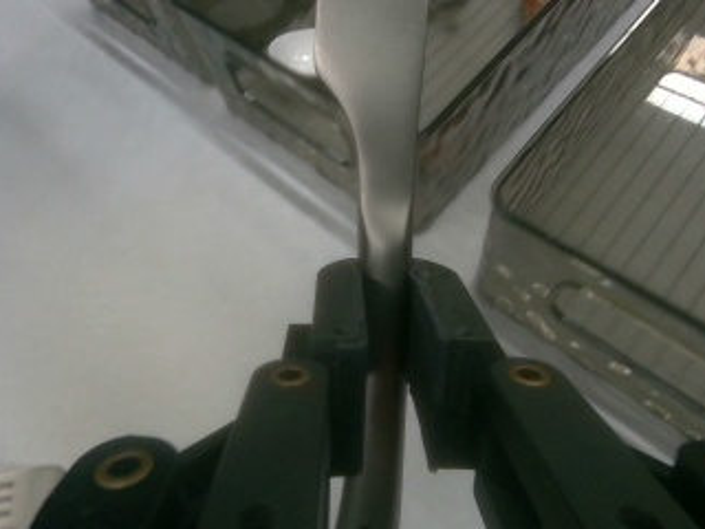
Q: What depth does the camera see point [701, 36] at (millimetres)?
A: 272 millimetres
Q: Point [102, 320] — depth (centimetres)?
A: 24.4 centimetres
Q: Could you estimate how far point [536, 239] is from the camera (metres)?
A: 0.154 metres
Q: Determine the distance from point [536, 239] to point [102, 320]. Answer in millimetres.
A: 212 millimetres
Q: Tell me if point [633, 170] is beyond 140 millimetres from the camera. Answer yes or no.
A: yes
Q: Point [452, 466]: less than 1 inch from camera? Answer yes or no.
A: no
